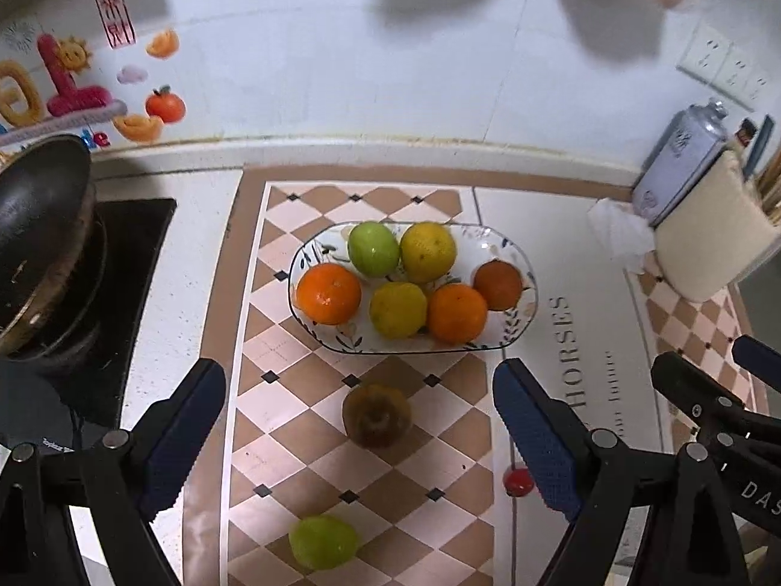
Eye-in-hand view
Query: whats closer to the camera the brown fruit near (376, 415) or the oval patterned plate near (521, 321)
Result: That's the brown fruit.
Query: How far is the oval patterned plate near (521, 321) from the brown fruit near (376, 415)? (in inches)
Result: It's about 7.5 in.
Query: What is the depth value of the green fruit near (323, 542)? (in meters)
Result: Somewhere near 0.238 m.
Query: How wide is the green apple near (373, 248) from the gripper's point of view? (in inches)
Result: I'd estimate 2.1 in.
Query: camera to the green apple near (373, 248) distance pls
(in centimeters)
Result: It's roughly 37.9 cm from the lens.
